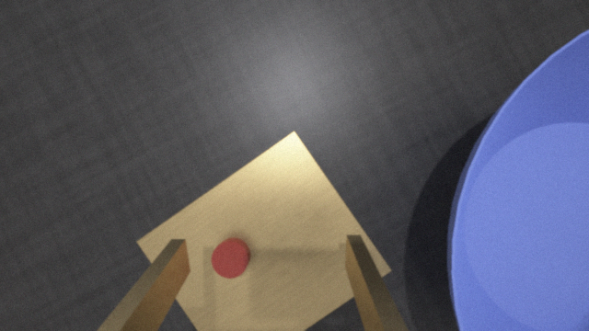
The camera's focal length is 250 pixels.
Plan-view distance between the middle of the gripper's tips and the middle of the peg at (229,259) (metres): 0.03
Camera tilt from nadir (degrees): 1
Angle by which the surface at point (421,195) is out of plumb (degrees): 90
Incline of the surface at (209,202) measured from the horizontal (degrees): 0
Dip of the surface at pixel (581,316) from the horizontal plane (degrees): 0
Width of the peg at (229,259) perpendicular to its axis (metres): 0.02
